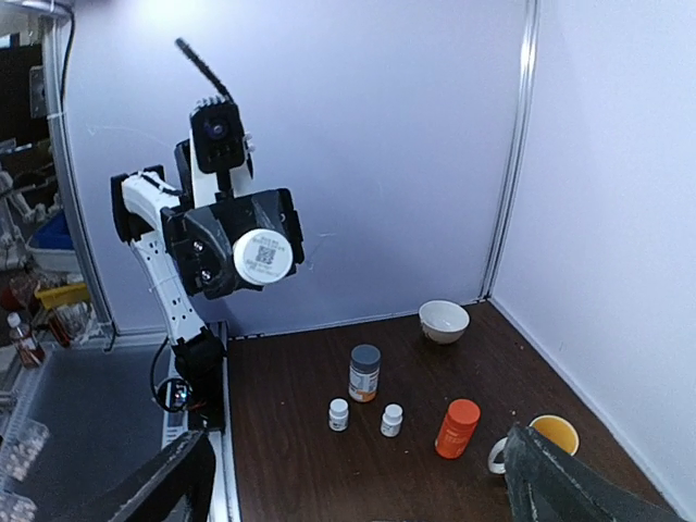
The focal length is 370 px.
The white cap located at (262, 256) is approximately 2.7cm in width.
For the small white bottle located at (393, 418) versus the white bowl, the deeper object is the white bowl.
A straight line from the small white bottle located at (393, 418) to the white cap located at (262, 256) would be 49.7cm long.
